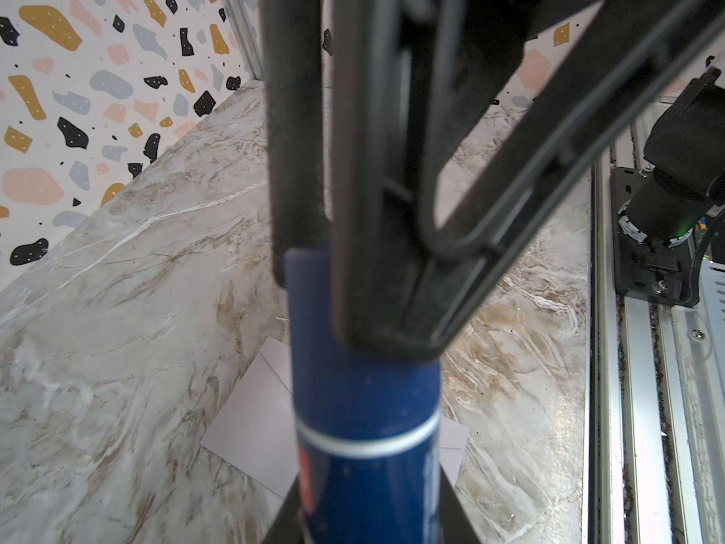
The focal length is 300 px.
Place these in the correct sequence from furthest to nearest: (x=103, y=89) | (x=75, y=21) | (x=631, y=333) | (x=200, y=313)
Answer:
(x=103, y=89)
(x=75, y=21)
(x=200, y=313)
(x=631, y=333)

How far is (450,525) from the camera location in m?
0.059

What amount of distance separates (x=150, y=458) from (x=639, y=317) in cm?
49.2

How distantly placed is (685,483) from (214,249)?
1.735 ft

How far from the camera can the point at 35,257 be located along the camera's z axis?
0.483 metres

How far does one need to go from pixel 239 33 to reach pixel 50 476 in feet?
2.562

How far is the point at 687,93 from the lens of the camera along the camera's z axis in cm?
25.8

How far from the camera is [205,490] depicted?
10.26 inches

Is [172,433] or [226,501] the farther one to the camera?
[172,433]

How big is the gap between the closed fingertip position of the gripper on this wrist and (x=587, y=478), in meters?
0.245

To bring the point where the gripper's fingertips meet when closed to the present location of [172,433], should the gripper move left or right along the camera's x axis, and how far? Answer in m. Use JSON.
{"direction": "left", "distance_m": 0.184}

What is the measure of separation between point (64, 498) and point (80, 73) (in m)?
0.536

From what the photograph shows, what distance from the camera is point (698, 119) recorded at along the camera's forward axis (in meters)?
0.252

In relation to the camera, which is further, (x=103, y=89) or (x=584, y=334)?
(x=103, y=89)

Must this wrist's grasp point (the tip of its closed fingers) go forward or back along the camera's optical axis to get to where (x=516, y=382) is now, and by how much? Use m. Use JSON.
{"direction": "forward", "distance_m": 0.186}

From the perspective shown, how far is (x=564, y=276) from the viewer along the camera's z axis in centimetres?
33.5

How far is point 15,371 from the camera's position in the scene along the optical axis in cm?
35.6

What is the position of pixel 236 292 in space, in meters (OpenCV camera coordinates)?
(-0.153, 0.025, 0.380)

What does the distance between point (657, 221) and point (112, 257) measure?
26.71 inches

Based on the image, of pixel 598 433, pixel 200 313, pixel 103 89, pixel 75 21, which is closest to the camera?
pixel 598 433

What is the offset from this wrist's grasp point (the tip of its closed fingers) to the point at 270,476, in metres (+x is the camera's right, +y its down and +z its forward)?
(-0.082, 0.110, 0.168)

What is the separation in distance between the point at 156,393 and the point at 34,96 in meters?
0.438

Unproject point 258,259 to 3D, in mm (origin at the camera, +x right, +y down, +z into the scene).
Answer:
(-135, -14, 407)

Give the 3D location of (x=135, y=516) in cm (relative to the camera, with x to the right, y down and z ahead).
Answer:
(-19.1, 19.3, 25.6)

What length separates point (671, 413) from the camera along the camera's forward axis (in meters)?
0.246

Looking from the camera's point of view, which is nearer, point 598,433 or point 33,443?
point 598,433

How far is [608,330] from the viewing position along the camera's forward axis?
293 millimetres
